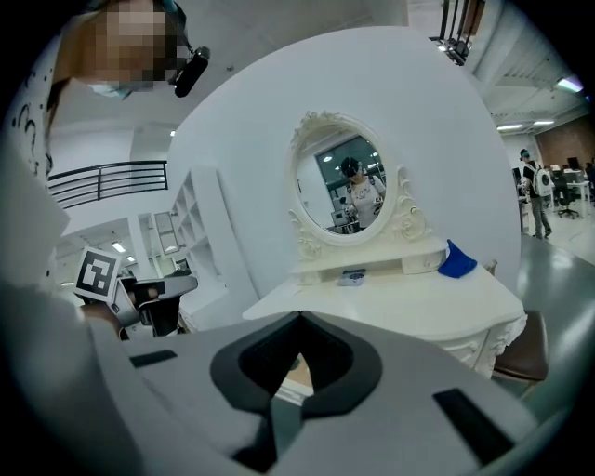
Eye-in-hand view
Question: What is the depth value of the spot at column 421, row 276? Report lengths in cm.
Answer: 41.4

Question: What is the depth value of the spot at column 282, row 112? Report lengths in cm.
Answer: 68.4

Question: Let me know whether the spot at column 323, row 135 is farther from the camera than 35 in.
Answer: no

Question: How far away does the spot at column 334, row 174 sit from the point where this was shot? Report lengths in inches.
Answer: 25.8

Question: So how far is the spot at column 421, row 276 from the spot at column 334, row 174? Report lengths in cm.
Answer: 59.4

